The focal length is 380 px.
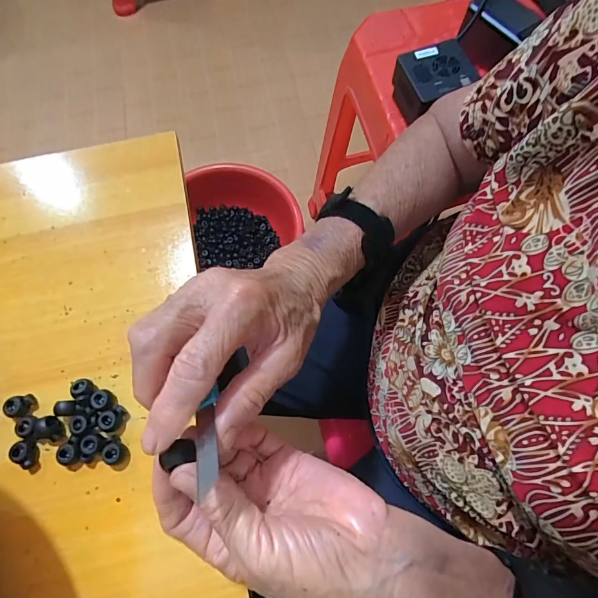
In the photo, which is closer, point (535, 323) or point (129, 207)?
point (535, 323)

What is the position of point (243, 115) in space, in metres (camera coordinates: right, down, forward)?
(-0.163, -0.542, 1.119)

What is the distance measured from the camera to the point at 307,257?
264 mm

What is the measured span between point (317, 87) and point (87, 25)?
2.333 feet

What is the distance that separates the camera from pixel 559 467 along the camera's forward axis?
8.42 inches

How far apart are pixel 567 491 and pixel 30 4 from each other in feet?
5.552

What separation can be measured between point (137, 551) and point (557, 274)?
34.9 centimetres

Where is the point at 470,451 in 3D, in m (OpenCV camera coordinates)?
(0.125, 0.111, 0.276)

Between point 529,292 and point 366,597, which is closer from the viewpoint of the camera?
point 366,597

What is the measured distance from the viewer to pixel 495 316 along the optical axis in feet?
0.799

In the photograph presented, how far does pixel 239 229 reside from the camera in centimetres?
92.1

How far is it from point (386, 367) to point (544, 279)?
16.1 centimetres

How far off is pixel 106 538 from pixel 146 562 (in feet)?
0.121

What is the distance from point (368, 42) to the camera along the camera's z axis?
0.507 m

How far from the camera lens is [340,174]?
910mm

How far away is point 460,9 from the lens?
20.26 inches

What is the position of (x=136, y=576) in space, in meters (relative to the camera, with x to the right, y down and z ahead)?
(-0.122, 0.207, 0.283)

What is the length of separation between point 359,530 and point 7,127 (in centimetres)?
127.7

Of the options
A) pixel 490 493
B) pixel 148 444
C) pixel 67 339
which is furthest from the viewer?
pixel 67 339

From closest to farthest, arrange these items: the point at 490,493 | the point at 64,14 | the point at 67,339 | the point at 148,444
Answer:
the point at 148,444, the point at 490,493, the point at 67,339, the point at 64,14

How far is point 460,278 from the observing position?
272 millimetres

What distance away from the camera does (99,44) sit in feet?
3.726

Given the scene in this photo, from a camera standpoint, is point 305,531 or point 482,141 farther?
point 482,141
